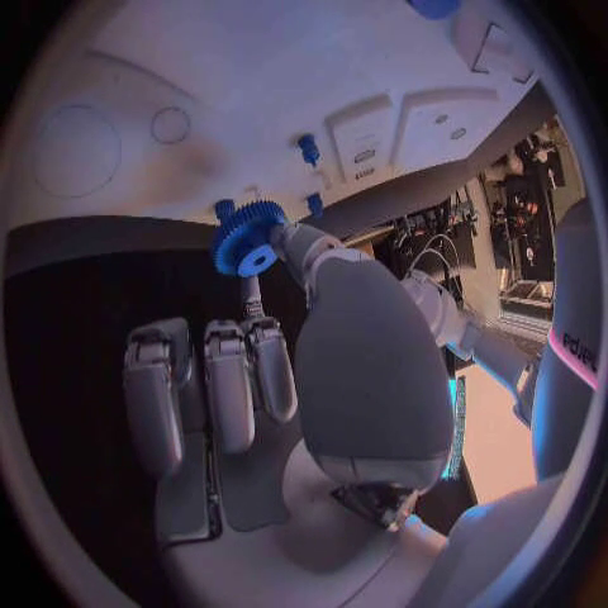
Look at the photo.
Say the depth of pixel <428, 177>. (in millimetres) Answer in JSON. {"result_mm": 232}
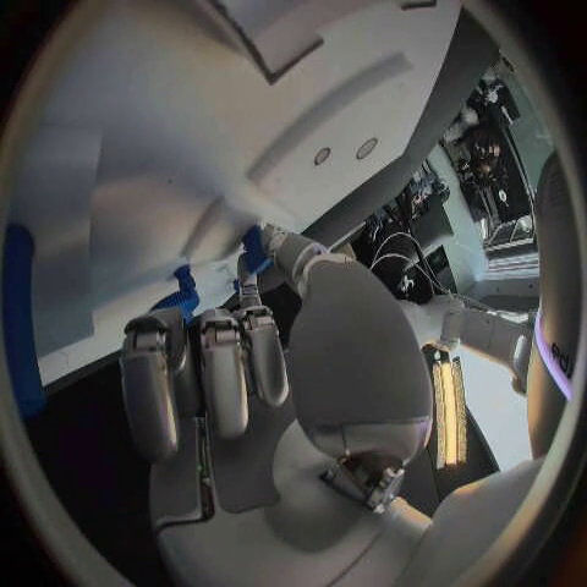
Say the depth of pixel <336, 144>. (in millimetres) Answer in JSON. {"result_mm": 88}
